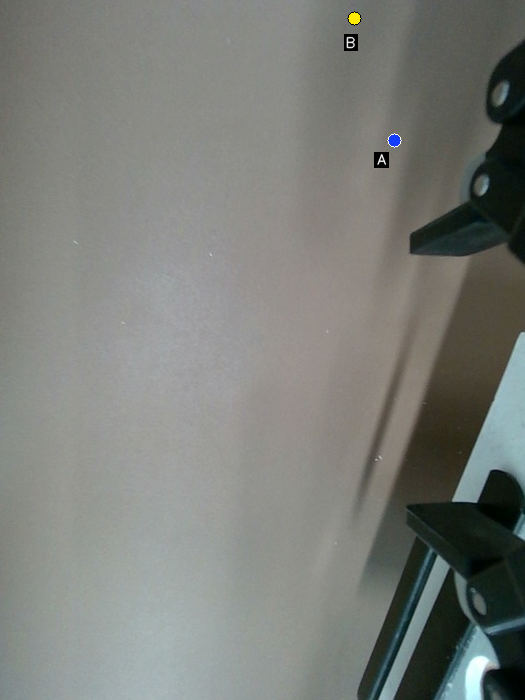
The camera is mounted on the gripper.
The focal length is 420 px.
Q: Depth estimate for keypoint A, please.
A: Estimated at 270 millimetres.
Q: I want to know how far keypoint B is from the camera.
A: Its depth is about 246 millimetres.
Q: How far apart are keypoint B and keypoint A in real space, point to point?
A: I get 72 millimetres.
